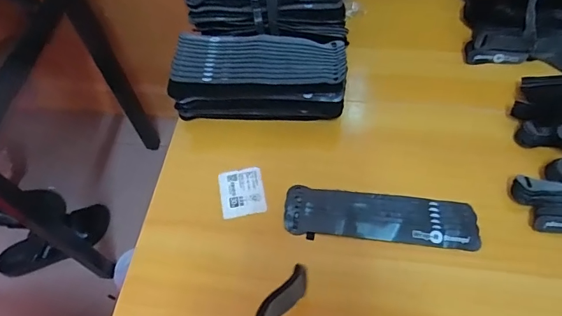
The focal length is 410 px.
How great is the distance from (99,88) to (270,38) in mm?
912

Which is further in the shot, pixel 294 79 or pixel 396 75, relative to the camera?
pixel 396 75

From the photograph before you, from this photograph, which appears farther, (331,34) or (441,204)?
(331,34)

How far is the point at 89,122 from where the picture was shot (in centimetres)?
126.0

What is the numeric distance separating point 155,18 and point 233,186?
2.251 feet

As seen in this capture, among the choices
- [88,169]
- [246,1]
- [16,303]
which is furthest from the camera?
[88,169]

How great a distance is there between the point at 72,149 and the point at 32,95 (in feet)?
0.628

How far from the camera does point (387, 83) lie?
580 millimetres

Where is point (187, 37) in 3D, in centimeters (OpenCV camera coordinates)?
(-11.5, -14.8, 50.9)

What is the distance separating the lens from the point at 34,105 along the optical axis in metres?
1.140

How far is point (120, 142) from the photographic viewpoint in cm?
110.2

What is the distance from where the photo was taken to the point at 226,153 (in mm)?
542

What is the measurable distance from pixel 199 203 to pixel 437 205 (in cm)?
26.7

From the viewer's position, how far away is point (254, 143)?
22.07 inches

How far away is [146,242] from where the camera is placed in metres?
0.449

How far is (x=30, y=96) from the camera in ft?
3.703

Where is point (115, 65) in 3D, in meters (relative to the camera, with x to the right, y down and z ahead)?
(-0.366, -0.203, 0.914)

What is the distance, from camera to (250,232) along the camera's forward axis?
1.553 feet

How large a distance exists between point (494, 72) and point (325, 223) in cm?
31.5

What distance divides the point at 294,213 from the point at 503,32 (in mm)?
357

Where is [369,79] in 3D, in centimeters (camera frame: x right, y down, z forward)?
(12.6, -11.1, 58.9)

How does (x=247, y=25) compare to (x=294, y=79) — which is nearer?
(x=294, y=79)

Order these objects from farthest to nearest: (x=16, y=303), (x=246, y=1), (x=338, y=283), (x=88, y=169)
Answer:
(x=88, y=169) > (x=16, y=303) > (x=246, y=1) > (x=338, y=283)
